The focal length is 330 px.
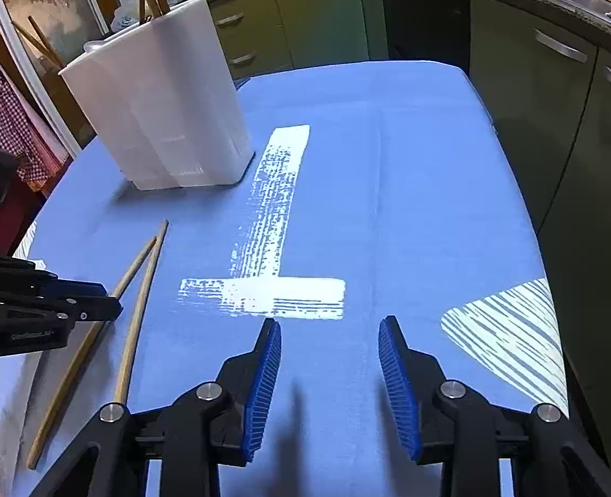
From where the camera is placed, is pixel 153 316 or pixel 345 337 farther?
pixel 153 316

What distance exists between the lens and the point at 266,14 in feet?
4.091

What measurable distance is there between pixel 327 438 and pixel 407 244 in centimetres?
12.7

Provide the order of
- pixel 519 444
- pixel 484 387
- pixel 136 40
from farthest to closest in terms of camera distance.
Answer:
1. pixel 136 40
2. pixel 484 387
3. pixel 519 444

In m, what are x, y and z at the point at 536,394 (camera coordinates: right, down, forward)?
(0.120, 0.077, 0.128)

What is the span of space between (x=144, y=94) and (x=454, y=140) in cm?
25.8

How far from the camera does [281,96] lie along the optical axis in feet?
1.216

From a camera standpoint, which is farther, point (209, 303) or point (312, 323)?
point (209, 303)

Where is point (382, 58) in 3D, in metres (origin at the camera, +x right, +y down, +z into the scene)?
(0.352, -0.900, 1.343)

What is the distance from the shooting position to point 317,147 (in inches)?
11.37

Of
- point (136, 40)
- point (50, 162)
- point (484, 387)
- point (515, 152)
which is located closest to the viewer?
point (484, 387)

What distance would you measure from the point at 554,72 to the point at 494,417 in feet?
2.224

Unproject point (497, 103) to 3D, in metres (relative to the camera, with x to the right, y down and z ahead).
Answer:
(0.480, -0.370, 0.672)

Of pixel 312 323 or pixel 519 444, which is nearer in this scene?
pixel 519 444

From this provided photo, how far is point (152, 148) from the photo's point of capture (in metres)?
0.260

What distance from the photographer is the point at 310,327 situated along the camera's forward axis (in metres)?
0.187

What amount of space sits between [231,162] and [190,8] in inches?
5.21

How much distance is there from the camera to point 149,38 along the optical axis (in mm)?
168

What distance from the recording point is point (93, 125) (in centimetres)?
24.6

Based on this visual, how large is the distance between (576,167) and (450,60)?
531mm

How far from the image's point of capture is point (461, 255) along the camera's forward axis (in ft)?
0.626

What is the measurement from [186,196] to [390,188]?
0.181m

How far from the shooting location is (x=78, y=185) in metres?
0.383
